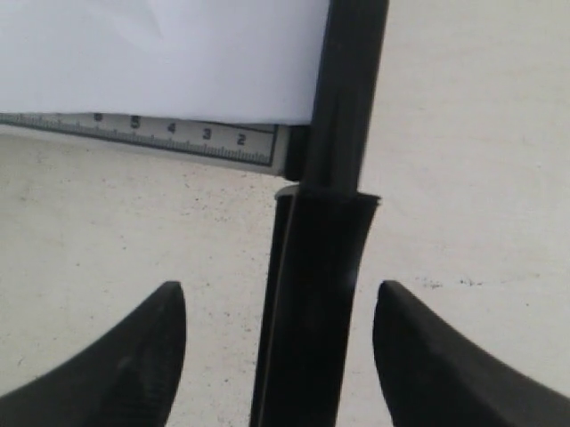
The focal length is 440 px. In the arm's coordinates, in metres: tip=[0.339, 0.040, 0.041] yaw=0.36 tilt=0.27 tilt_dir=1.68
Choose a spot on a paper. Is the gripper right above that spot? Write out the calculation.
Paper: pixel (234, 61)
Spot straight below the gripper: (281, 310)
Error right in the picture ≈ -0.014 m
Error up in the picture ≈ 0.068 m
Picture right, in the arm's axes = (cos(yaw), sin(yaw)) = (cos(0.36), sin(0.36)) = (0.936, 0.352)
Picture up, in the arm's axes = (-sin(yaw), cos(yaw)) = (-0.352, 0.936)
Move = error right × picture right + error up × picture up = -0.014 × (0.936, 0.352) + 0.068 × (-0.352, 0.936) = (-0.037, 0.059) m
Goal = tip + move = (0.339, 0.040) + (-0.037, 0.059) = (0.302, 0.099) m
Distance to move = √((-0.037)² + 0.059²) = 0.070 m
Lined up (within 0.02 m)? 0.070 ≥ 0.02, so no
